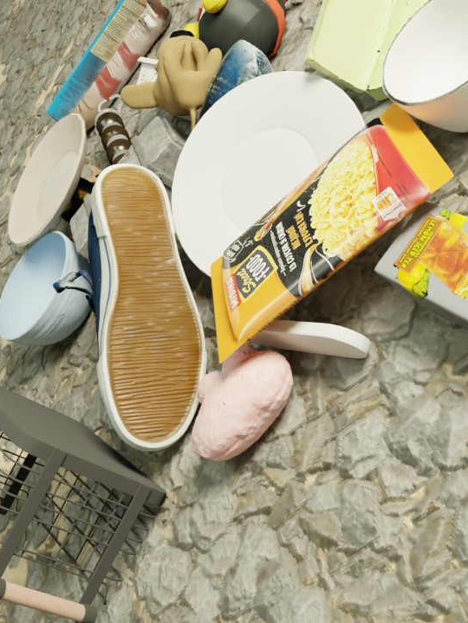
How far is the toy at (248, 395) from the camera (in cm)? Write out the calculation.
Endpoints: (280, 353), (195, 453)
True size ≈ 11.1 cm
Size in pixels = √((280 − 195)² + (453 − 353)²) = 131 px
Focal length ≈ 800 px
Depth = focal length × true size / size in pixels = 800 × 11.1 / 131 = 67.8 cm
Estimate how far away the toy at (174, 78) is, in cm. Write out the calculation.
Endpoints: (189, 35), (158, 107)
True size ≈ 8.5 cm
Size in pixels = √((189 − 158)² + (107 − 35)²) = 78 px
Depth = focal length × true size / size in pixels = 800 × 8.5 / 78 = 87.2 cm
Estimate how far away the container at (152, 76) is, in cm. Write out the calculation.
Endpoints: (137, 62), (197, 113)
True size ≈ 9.7 cm
Size in pixels = √((197 − 137)² + (113 − 62)²) = 79 px
Depth = focal length × true size / size in pixels = 800 × 9.7 / 79 = 98.2 cm
